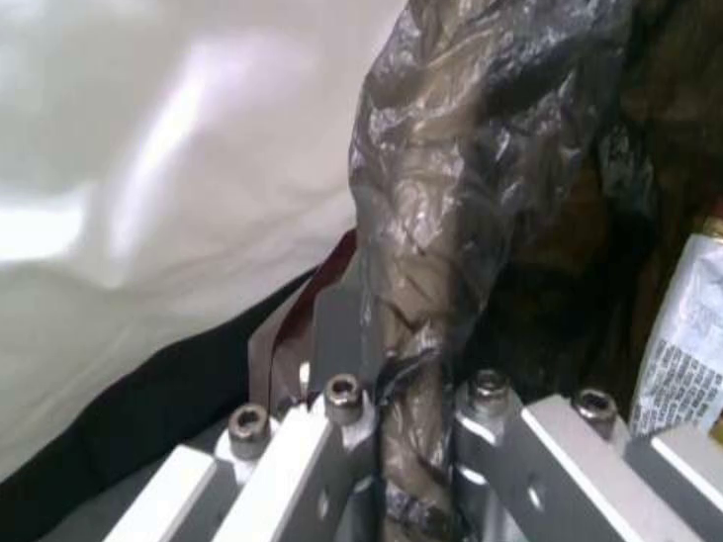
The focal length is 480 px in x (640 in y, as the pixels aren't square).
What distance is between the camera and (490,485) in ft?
0.33

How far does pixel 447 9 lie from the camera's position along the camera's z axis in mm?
117

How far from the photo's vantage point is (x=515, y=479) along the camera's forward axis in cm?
9.2

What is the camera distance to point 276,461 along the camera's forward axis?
84mm

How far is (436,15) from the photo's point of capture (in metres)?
0.12

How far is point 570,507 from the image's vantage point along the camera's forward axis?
0.08 metres
